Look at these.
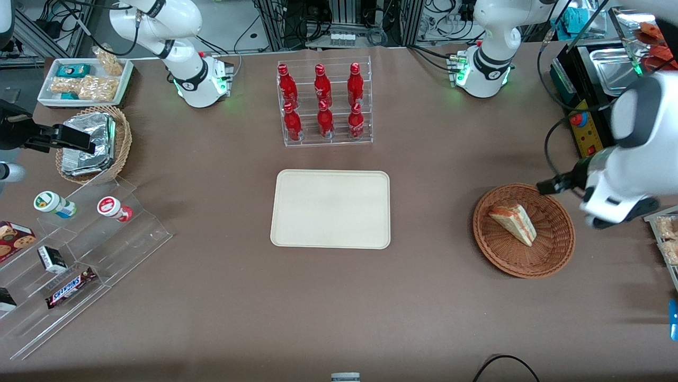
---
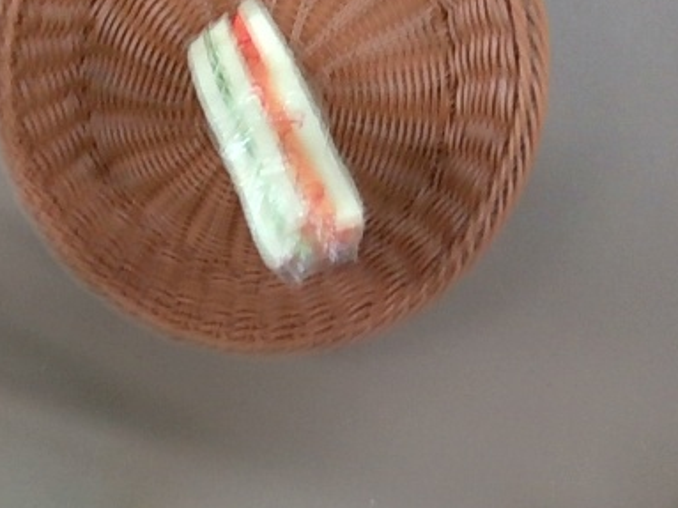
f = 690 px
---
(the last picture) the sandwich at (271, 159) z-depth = 32 centimetres.
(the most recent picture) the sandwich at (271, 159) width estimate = 5 centimetres.
